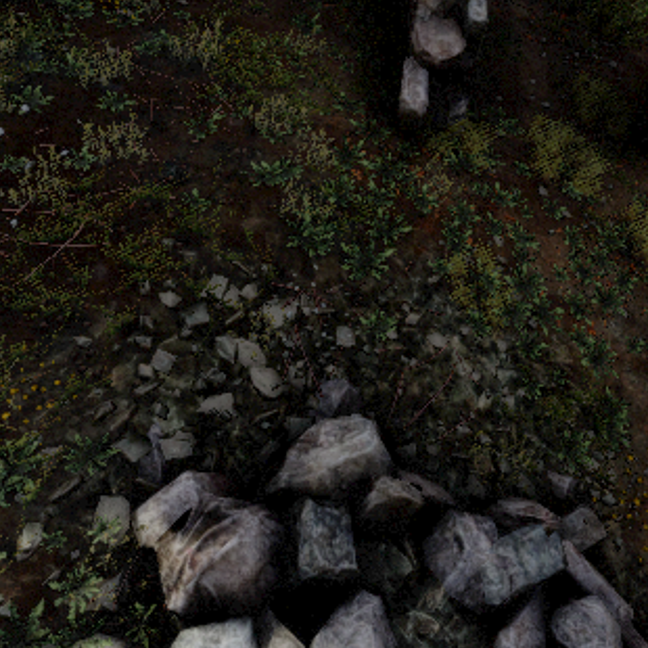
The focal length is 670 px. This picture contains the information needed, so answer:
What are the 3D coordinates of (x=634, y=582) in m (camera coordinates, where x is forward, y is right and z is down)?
(4.70, 2.19, 1.77)

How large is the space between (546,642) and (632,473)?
1580mm

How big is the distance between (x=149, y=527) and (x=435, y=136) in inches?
157

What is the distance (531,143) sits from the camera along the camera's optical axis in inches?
246

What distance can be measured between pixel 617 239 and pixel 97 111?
15.3ft

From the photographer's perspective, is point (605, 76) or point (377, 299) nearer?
point (377, 299)

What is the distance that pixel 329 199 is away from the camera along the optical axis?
5.21 m

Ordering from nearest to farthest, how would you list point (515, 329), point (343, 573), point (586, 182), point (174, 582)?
point (174, 582), point (343, 573), point (515, 329), point (586, 182)

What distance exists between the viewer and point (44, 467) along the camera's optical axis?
380 centimetres

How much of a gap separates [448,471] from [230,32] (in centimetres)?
428

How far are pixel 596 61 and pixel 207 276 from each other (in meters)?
5.78

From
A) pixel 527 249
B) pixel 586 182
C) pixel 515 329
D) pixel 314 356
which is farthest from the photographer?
pixel 586 182

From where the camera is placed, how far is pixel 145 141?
5173mm

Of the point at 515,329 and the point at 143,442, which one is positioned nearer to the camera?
the point at 143,442

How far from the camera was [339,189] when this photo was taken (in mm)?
5332

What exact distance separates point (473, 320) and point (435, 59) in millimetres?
2350

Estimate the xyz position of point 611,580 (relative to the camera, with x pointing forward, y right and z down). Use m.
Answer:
(4.68, 2.01, 1.74)

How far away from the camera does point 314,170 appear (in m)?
5.38

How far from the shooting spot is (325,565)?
148 inches

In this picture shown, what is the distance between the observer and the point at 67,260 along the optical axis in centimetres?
467

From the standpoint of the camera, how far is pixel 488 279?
202 inches

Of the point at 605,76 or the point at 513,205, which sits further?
the point at 605,76

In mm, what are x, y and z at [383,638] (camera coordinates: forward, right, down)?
(3706, 339, 1601)
